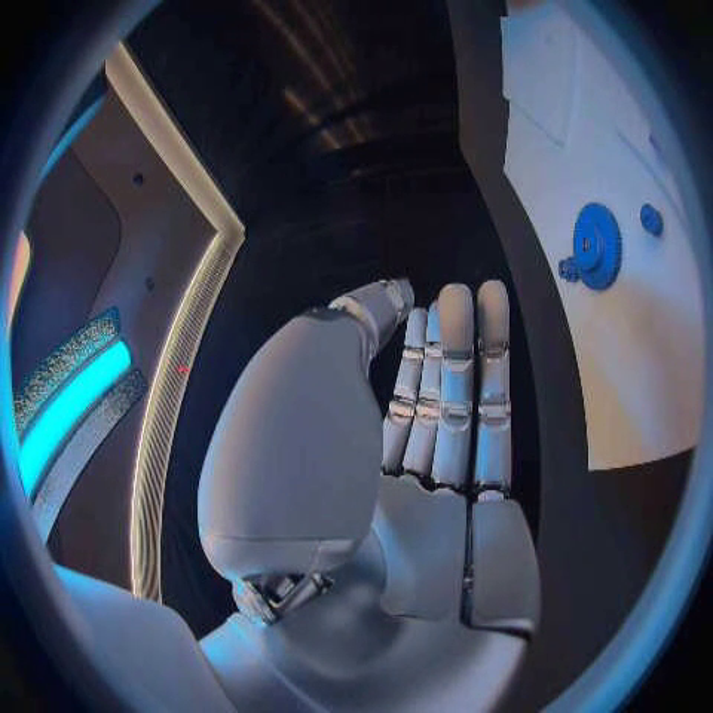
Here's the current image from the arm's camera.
What's the range from the camera to the spot at <183, 317>? Reply in plain English.
The spot at <183, 317> sits about 0.82 meters away.
